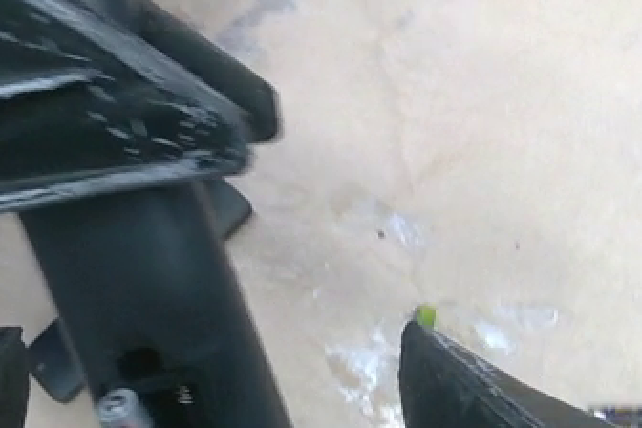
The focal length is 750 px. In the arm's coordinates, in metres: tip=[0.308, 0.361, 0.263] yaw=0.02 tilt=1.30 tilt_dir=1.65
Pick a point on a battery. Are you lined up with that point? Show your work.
Battery: pixel (123, 417)
Going straight down, the gripper lands at: (236, 375)
Offset right in the image ≈ -0.025 m
Offset up in the image ≈ -0.009 m
Image right, in the arm's axes = (cos(yaw), sin(yaw)) = (cos(0.02), sin(0.02)) = (1.000, 0.020)
Image up, in the arm's axes = (-sin(yaw), cos(yaw)) = (-0.020, 1.000)
Move = offset right × image right + offset up × image up = -0.025 × (1.000, 0.020) + (-0.009) × (-0.020, 1.000) = (-0.025, -0.009) m
Goal = tip + move = (0.308, 0.361) + (-0.025, -0.009) = (0.283, 0.352) m
Length of the move = √((-0.025)² + (-0.009)²) = 0.027 m
Lined up (within 0.02 m)? 0.027 ≥ 0.02, so no
